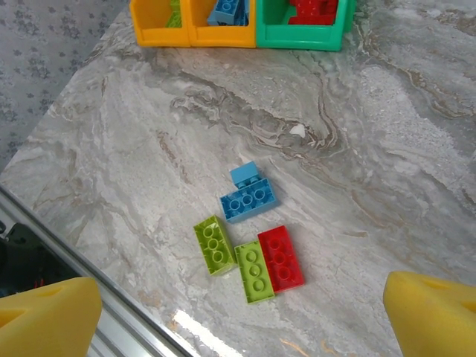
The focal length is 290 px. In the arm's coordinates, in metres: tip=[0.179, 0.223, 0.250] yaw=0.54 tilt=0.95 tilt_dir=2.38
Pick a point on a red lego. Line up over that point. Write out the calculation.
Red lego: at (286, 277)
Where the gripper would land: (324, 309)
Gap right in the picture ≈ -0.032 m
Gap up in the picture ≈ 0.032 m
Picture right, in the arm's axes = (cos(yaw), sin(yaw)) = (cos(0.54), sin(0.54)) = (0.858, 0.514)
Picture up, in the arm's axes = (-sin(yaw), cos(yaw)) = (-0.514, 0.858)
Move = gap right · picture right + gap up · picture up = -0.032 · (0.858, 0.514) + 0.032 · (-0.514, 0.858) = (-0.044, 0.011) m
Goal = tip + move = (0.179, 0.223) + (-0.044, 0.011) = (0.135, 0.234) m
Length of the move = √((-0.044)² + 0.011²) = 0.045 m
Already lined up (within 0.02 m)? 0.045 ≥ 0.02, so no
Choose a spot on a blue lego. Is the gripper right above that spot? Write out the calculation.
Blue lego: at (255, 198)
Where the gripper would land: (324, 309)
Gap right in the picture ≈ -0.061 m
Gap up in the picture ≈ 0.123 m
Picture right, in the arm's axes = (cos(yaw), sin(yaw)) = (cos(0.54), sin(0.54)) = (0.858, 0.514)
Picture up, in the arm's axes = (-sin(yaw), cos(yaw)) = (-0.514, 0.858)
Move = gap right · picture right + gap up · picture up = -0.061 · (0.858, 0.514) + 0.123 · (-0.514, 0.858) = (-0.116, 0.074) m
Goal = tip + move = (0.179, 0.223) + (-0.116, 0.074) = (0.063, 0.297) m
Length of the move = √((-0.116)² + 0.074²) = 0.138 m
Lined up (within 0.02 m)? 0.138 ≥ 0.02, so no
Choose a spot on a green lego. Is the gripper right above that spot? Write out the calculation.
Green lego: at (255, 277)
Where the gripper would land: (324, 309)
Gap right in the picture ≈ -0.068 m
Gap up in the picture ≈ 0.035 m
Picture right, in the arm's axes = (cos(yaw), sin(yaw)) = (cos(0.54), sin(0.54)) = (0.858, 0.514)
Picture up, in the arm's axes = (-sin(yaw), cos(yaw)) = (-0.514, 0.858)
Move = gap right · picture right + gap up · picture up = -0.068 · (0.858, 0.514) + 0.035 · (-0.514, 0.858) = (-0.076, -0.005) m
Goal = tip + move = (0.179, 0.223) + (-0.076, -0.005) = (0.103, 0.218) m
Length of the move = √((-0.076)² + (-0.005)²) = 0.076 m
Lined up (within 0.02 m)? 0.076 ≥ 0.02, so no
